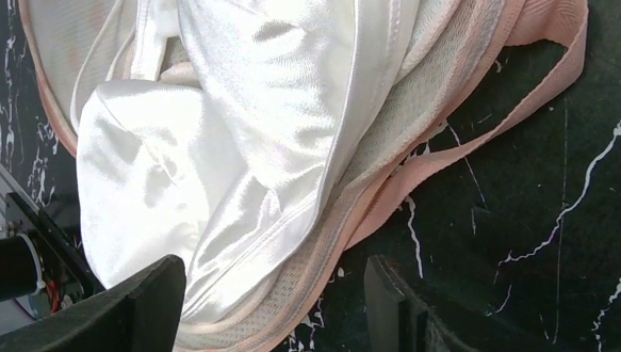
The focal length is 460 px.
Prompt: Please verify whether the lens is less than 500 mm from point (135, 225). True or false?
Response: True

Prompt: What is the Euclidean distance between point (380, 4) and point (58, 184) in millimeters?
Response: 383

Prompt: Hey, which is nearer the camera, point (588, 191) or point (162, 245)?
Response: point (588, 191)

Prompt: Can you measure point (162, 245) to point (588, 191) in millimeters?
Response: 190

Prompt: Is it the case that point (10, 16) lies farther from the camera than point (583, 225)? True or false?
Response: True

